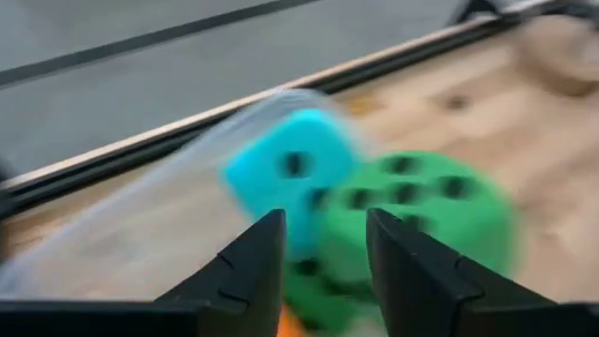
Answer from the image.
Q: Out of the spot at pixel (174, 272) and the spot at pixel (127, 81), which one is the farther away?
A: the spot at pixel (127, 81)
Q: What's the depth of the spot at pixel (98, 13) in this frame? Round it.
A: 170 cm
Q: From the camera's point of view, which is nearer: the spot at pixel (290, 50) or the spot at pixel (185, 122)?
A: the spot at pixel (185, 122)
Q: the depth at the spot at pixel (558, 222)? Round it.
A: 44 cm
